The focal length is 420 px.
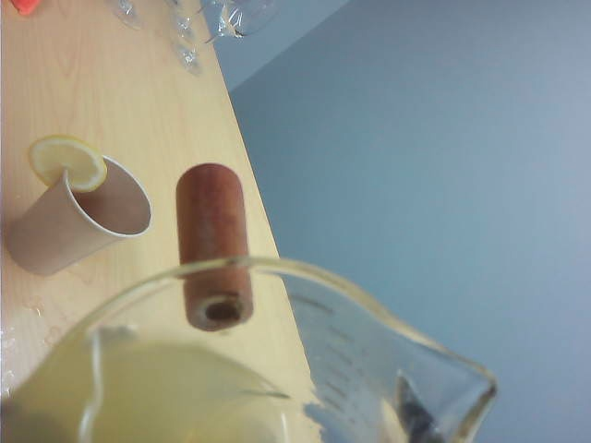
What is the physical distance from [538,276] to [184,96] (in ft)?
4.06

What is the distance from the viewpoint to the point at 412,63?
1.88 metres

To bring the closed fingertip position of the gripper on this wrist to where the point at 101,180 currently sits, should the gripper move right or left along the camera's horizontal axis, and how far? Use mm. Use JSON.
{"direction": "left", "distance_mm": 138}

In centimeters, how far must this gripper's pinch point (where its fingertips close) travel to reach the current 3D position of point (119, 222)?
30.5

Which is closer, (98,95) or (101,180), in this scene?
(101,180)

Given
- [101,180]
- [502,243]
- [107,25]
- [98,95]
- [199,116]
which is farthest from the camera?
[502,243]

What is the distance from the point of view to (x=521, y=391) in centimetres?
130.1

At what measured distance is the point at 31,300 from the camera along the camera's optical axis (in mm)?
331

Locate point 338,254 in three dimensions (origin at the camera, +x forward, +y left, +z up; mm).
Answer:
(1764, -158, -144)

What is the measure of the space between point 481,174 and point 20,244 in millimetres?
1539

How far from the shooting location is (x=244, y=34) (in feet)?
2.58

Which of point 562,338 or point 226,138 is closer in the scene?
point 226,138

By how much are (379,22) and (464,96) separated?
25.47 inches

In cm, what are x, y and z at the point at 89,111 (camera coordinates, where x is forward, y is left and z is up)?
(50.0, 25.1, 12.9)

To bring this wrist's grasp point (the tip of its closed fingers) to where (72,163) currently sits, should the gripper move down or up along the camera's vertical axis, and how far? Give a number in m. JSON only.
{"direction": "up", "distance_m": 0.077}

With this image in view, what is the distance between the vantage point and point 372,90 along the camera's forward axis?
1.95m

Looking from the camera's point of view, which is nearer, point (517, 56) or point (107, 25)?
point (107, 25)

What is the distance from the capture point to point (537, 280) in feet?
4.51

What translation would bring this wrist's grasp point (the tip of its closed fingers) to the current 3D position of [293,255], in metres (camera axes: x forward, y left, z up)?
(1.787, 0.025, -0.120)

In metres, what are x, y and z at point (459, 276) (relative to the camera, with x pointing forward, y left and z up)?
(1.494, -0.563, -0.200)

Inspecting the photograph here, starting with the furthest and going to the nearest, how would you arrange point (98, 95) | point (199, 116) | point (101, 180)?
1. point (199, 116)
2. point (98, 95)
3. point (101, 180)

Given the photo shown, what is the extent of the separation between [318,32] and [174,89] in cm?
175.6

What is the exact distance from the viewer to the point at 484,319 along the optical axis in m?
1.41

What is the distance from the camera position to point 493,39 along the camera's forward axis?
171.2cm

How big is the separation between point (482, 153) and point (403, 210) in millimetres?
360

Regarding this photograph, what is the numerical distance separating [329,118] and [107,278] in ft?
5.74

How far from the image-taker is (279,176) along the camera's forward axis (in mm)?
2083
